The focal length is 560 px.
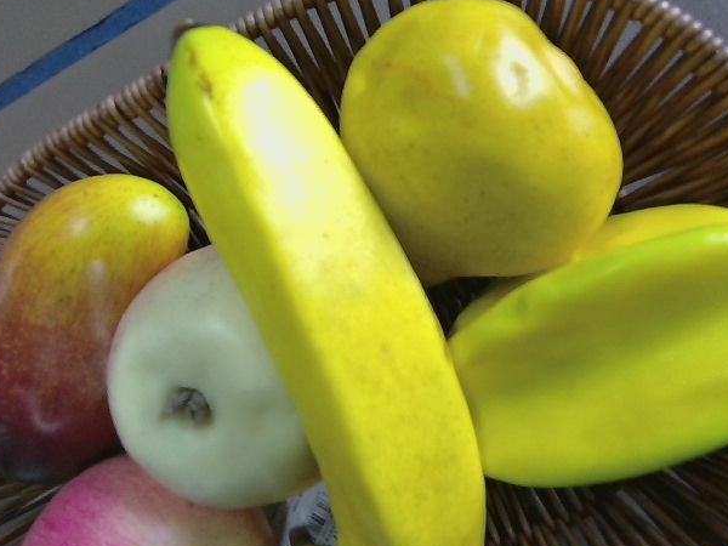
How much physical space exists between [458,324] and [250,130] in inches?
2.85

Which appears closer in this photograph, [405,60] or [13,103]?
[405,60]

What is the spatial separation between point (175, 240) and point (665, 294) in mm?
146

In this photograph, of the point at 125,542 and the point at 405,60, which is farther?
the point at 125,542

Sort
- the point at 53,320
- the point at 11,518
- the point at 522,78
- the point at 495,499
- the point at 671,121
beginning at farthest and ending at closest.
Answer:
1. the point at 11,518
2. the point at 495,499
3. the point at 53,320
4. the point at 671,121
5. the point at 522,78

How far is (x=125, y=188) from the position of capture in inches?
7.29

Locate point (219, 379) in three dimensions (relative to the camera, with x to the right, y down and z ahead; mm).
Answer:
(-37, 27, 144)

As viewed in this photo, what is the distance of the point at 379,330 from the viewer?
0.122m

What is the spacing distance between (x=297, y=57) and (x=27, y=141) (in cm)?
14.8

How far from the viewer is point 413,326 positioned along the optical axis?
0.415 feet

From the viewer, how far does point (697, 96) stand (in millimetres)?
149

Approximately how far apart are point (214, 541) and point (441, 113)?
140 millimetres

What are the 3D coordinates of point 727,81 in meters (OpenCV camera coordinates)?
(0.094, -0.049, 0.142)

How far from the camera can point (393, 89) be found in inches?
5.07

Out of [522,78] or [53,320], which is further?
[53,320]

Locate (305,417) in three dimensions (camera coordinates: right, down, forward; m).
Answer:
(-0.013, 0.033, 0.127)

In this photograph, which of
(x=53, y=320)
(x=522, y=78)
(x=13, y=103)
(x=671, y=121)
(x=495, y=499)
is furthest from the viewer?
(x=13, y=103)

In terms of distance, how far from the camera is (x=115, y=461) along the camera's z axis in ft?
0.619

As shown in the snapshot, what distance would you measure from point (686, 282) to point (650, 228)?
0.015 metres

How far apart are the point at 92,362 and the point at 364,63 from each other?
12.6cm

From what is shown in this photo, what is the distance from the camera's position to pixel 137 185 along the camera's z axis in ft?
0.615

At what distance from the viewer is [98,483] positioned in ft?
0.581

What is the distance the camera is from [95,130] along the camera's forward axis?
19.0 centimetres
